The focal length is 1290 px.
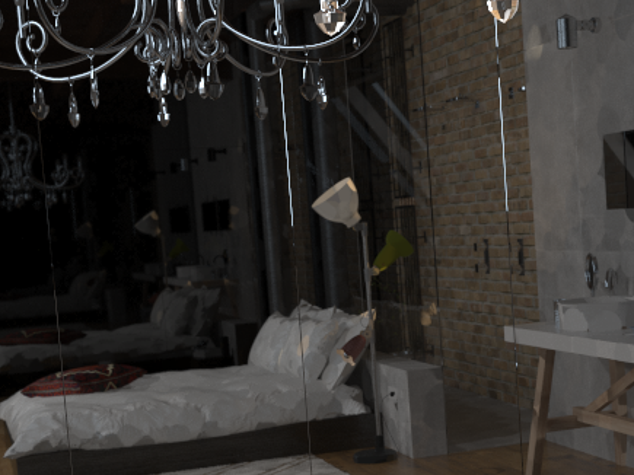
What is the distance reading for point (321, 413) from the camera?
370 cm

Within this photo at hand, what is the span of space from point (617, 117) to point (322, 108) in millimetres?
938

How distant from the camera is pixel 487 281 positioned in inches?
151

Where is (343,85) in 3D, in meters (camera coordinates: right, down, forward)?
(0.08, -0.43, 3.72)

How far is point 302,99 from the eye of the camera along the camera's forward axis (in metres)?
3.69

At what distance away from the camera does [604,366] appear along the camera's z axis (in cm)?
394

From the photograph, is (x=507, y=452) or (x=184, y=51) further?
(x=507, y=452)

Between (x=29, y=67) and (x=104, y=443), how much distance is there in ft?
3.33

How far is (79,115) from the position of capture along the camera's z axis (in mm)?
3533

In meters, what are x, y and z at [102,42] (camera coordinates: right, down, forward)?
(-0.56, -0.51, 3.55)

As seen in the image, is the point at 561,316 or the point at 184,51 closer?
the point at 184,51

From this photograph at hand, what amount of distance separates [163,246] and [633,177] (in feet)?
4.80

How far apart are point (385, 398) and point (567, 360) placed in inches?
23.5

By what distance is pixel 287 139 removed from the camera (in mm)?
3680

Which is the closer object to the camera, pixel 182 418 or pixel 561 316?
pixel 182 418

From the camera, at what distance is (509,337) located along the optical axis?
3.86 metres

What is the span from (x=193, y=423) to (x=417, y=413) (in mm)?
662

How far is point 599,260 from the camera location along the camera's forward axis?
3.94 metres

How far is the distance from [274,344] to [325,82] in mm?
755

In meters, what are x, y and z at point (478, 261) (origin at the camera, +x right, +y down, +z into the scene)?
(0.48, 0.07, 3.83)

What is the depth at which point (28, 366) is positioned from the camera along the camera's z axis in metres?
3.49
